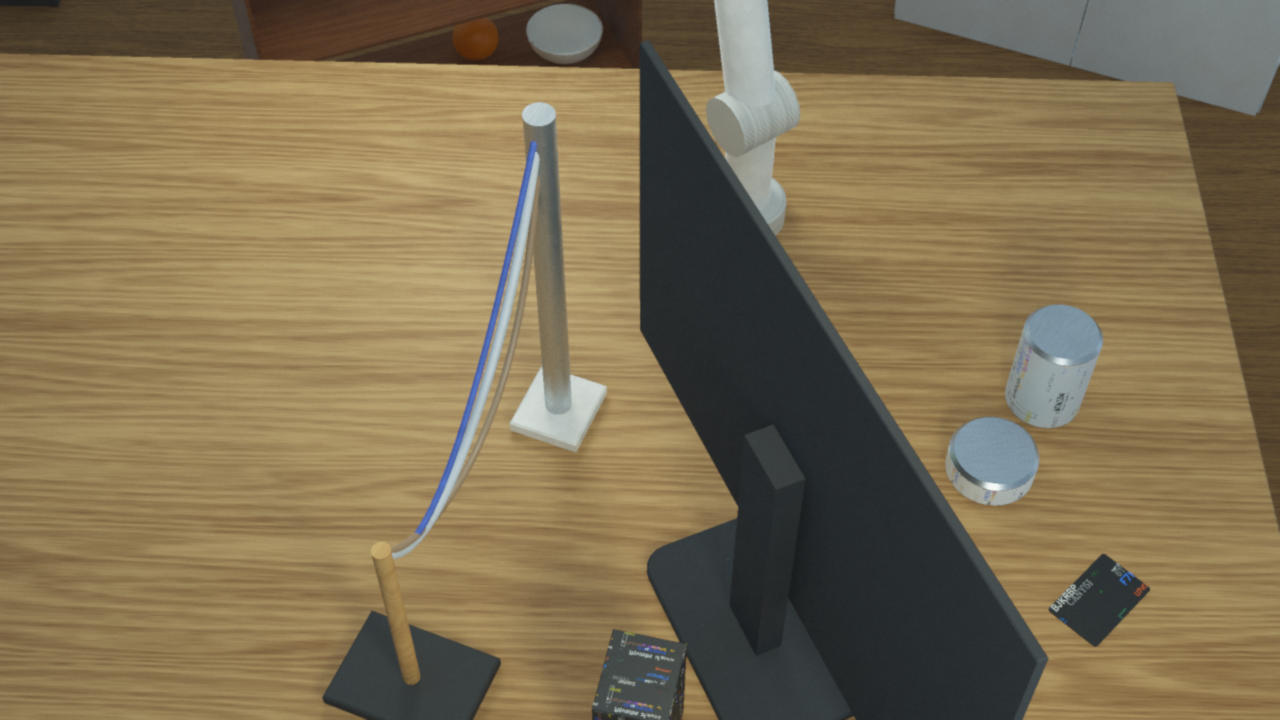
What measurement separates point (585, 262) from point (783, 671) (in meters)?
0.518

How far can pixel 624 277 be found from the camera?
68.20 inches

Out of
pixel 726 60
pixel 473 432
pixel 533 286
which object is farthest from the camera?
pixel 533 286

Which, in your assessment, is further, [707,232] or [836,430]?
[707,232]

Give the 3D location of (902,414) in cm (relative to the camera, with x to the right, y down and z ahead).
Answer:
(26.0, 5.4, 162.4)

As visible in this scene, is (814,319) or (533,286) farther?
(533,286)

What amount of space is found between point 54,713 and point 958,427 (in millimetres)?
865

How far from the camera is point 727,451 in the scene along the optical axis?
1424 mm

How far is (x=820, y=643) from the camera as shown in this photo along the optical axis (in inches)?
53.11

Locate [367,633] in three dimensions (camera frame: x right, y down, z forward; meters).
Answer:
(-0.243, 0.244, 1.460)

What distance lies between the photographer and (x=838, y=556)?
1.234m

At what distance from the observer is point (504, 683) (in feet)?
4.745

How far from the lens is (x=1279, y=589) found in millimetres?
1504

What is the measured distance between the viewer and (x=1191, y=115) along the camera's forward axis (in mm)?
3135

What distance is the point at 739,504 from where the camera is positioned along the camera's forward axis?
52.90 inches

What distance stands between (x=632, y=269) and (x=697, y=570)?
1.238 feet

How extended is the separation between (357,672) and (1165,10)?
2212 mm

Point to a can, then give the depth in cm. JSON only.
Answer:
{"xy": [992, 461], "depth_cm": 154.7}
